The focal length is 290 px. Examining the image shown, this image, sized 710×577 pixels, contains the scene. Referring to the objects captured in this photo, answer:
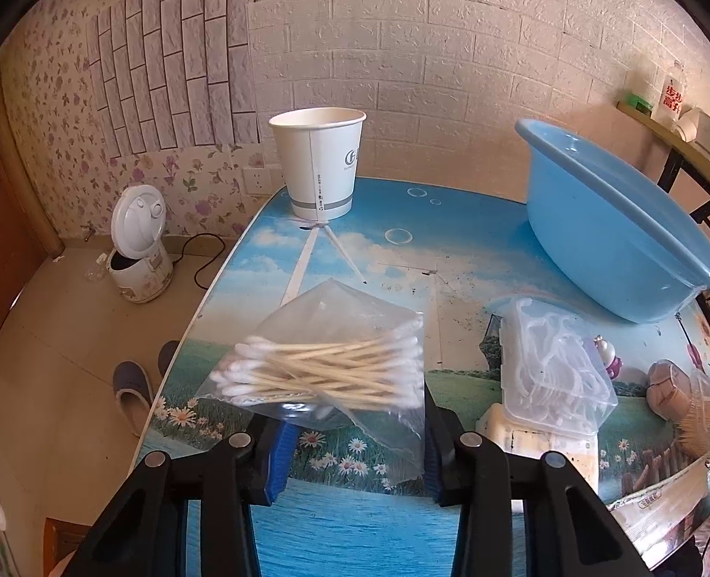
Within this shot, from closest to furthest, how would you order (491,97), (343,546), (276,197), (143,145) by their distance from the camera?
(343,546) → (276,197) → (491,97) → (143,145)

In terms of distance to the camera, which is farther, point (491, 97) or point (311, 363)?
point (491, 97)

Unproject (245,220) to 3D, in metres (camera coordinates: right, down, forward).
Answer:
(-0.360, -0.228, 0.904)

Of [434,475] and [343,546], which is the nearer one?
[434,475]

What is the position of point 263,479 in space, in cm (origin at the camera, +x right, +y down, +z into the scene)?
(-2.4, 4.8, 6.1)

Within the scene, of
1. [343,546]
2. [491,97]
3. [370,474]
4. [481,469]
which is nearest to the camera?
[481,469]

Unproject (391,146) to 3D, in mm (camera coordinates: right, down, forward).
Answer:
(88, -348, 657)

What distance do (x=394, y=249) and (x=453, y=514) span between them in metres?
0.175

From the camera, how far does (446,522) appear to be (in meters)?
0.092

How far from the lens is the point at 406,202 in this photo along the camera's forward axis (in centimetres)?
26.5

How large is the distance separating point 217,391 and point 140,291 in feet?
3.317

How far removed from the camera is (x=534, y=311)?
14.5 cm

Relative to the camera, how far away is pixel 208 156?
737 millimetres

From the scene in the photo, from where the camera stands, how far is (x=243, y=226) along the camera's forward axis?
36.32 inches

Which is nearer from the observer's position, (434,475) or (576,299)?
(434,475)

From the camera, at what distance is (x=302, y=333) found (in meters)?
0.096

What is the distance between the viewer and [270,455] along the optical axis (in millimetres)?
69

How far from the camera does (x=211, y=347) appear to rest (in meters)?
0.153

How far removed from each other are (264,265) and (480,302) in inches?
5.89

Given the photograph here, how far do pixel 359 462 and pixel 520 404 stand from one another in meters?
0.074

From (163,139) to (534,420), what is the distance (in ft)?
3.423

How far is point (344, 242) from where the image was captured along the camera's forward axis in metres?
0.219

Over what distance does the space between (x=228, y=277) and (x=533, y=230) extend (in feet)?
0.840
